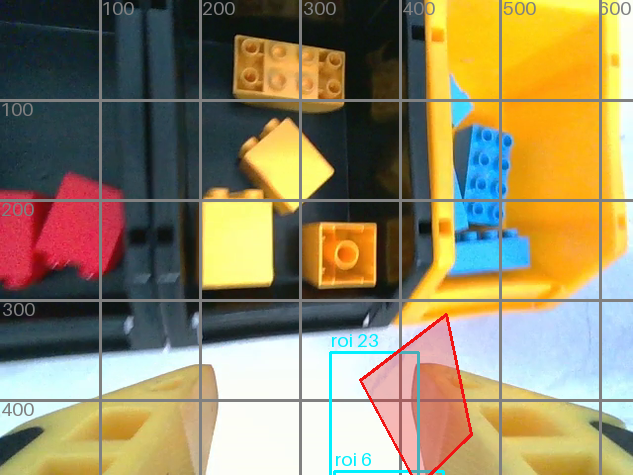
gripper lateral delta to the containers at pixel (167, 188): left 5.5 centimetres
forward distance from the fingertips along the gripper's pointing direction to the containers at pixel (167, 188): 7.3 centimetres
